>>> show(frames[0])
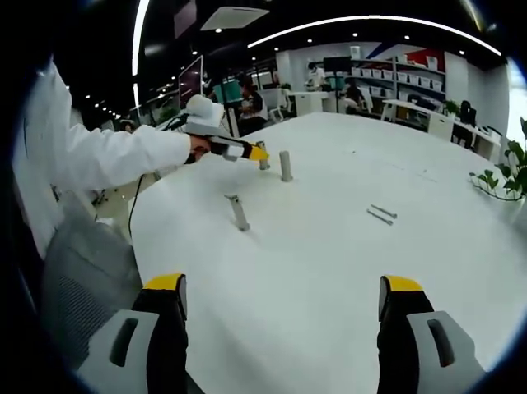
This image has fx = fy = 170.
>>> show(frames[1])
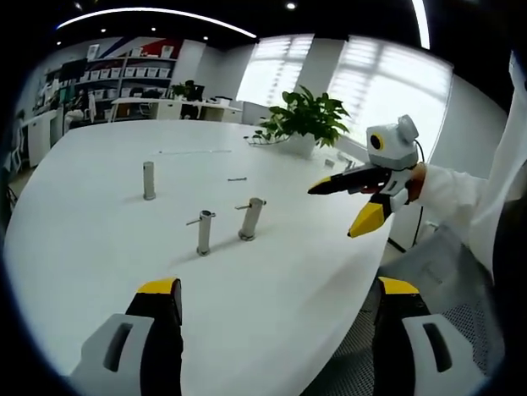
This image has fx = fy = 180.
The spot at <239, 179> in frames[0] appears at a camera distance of 42 cm.
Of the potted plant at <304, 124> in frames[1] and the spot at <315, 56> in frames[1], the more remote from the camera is the spot at <315, 56> in frames[1].
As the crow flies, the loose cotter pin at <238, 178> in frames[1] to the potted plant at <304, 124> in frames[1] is 53 cm.
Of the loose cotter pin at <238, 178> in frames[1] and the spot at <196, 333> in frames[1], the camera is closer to the spot at <196, 333> in frames[1].
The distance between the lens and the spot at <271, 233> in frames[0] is 27 cm.
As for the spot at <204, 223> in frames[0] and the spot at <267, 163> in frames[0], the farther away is the spot at <267, 163> in frames[0].
